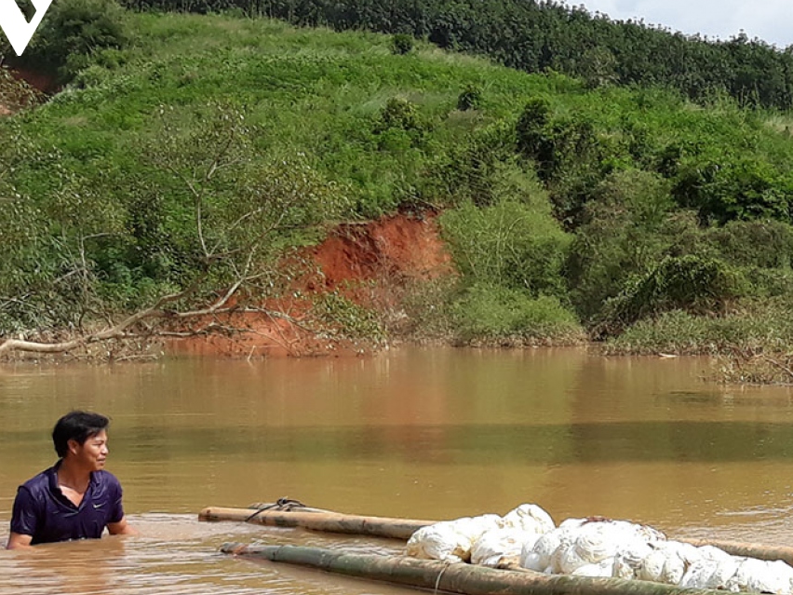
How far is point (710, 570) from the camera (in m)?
5.51
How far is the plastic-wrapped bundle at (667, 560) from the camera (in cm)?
571.5
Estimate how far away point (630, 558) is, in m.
5.78
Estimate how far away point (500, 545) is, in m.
6.45
